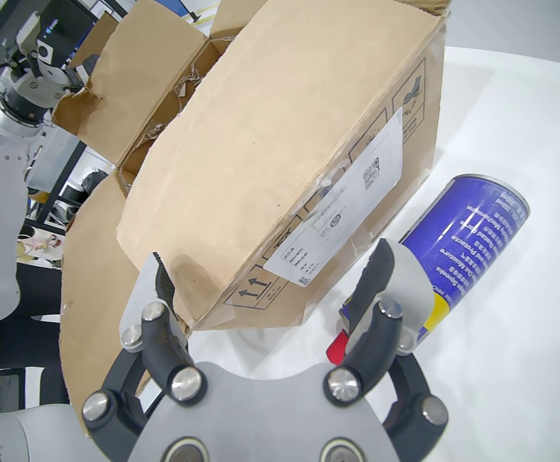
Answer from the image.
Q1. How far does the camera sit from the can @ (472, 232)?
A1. The depth is 15.3 cm.

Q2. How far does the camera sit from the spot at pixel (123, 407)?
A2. The depth is 6.4 cm.

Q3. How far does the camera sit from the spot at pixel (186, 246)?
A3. The depth is 14.7 cm.

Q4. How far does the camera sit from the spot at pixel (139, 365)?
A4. The depth is 7.6 cm.

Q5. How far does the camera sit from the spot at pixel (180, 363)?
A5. The depth is 6.4 cm.

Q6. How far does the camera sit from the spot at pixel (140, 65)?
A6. The depth is 27.7 cm.

